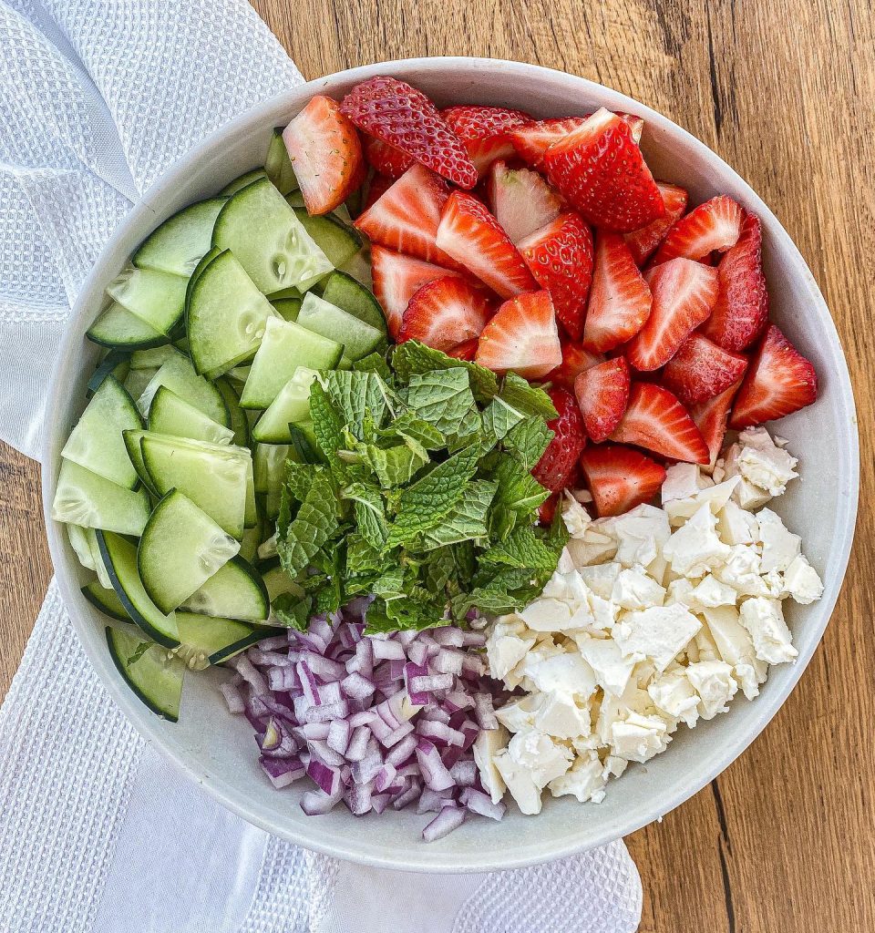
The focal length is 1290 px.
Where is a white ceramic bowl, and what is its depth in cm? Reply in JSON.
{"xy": [804, 506], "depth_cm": 37.3}
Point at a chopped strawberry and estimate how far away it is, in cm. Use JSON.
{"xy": [740, 292], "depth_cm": 36.5}
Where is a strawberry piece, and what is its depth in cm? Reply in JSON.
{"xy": [409, 126], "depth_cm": 35.5}
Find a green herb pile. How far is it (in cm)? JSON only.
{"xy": [416, 492], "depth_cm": 34.8}
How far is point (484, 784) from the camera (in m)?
0.38
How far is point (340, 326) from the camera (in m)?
0.36
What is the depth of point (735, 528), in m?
0.37
